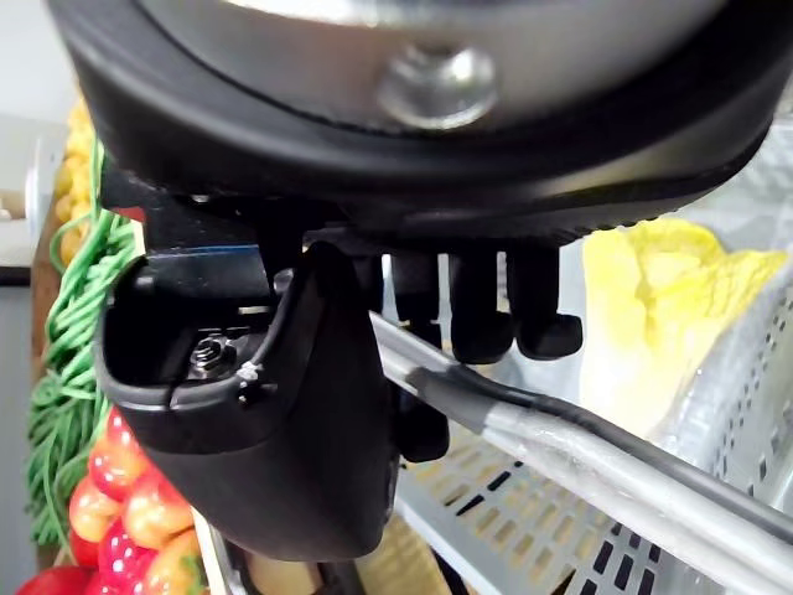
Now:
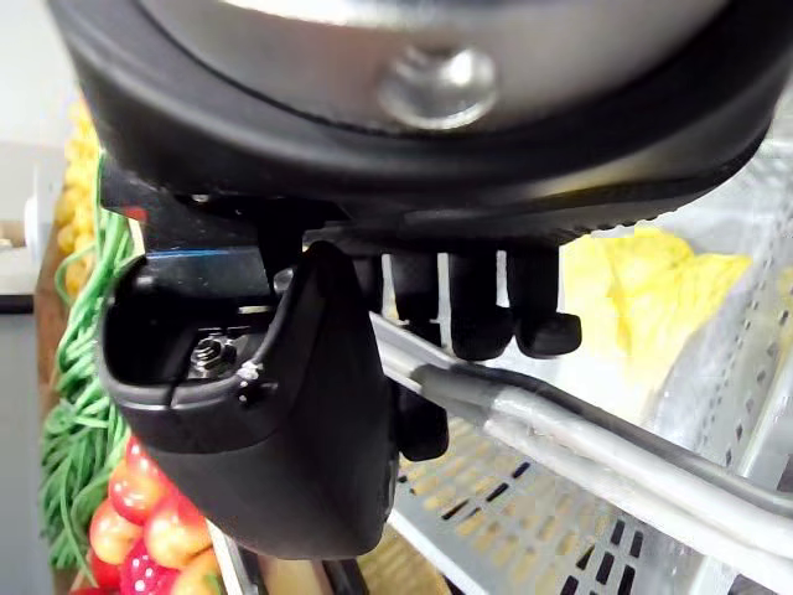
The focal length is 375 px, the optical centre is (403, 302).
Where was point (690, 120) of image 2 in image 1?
on the gripper
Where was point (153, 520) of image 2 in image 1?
[132, 496]
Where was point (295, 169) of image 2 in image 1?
on the gripper
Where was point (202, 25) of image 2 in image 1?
on the gripper
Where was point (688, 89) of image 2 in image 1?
on the gripper
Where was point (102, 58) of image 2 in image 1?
on the gripper
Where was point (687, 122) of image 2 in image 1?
on the gripper
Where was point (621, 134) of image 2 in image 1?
on the gripper
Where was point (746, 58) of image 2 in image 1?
on the gripper
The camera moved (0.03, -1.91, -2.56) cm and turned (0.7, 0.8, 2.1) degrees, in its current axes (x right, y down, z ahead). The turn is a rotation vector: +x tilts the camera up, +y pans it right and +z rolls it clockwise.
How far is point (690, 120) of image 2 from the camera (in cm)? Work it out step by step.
Match in image 1: it moves with the camera, so can't triangulate
Depth by eye ≈ 4.7 cm
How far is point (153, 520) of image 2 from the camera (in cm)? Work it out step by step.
Match in image 1: (132, 496)
Lens distortion: small
Corrected for the turn = (132, 496) rotated by (-0.7, -0.8, -2.1) degrees = (130, 514)
Disparity in x = 130 - 153 = -23 px
Pixels from centre = 130 - 403 = -273 px
Depth = (focal length × move right - pixels from centre × move ahead) / disparity = (375 × 0.03 - (-273) × (-2.56)) / (-23) = (11.25 - 698.88) / (-23) = -687.63 / (-23) = 29.9 cm
